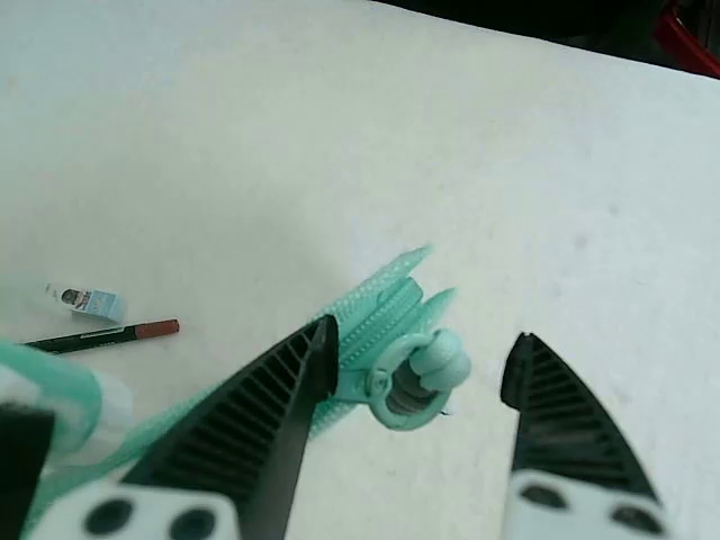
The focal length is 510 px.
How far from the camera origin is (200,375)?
0.304m

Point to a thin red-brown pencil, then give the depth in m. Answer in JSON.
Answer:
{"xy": [107, 333], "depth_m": 0.307}

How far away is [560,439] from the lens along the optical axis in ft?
0.304

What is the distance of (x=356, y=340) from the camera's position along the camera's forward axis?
152 mm

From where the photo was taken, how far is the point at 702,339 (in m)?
0.301

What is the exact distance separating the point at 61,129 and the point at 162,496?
0.324m

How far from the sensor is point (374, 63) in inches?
12.82

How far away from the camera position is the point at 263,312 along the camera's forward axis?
0.308 meters

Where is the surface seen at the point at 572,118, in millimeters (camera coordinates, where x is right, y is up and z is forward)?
(124, 94, 316)

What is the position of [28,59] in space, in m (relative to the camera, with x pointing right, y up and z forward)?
(-0.226, 0.139, 0.333)

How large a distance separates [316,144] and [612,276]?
0.649 feet

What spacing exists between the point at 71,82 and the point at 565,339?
0.351 meters

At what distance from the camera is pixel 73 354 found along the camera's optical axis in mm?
307

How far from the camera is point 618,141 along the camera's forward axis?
1.028ft

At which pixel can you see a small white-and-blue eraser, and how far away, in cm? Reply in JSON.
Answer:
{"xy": [86, 302], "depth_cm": 31.0}

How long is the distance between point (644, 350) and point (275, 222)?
234 millimetres
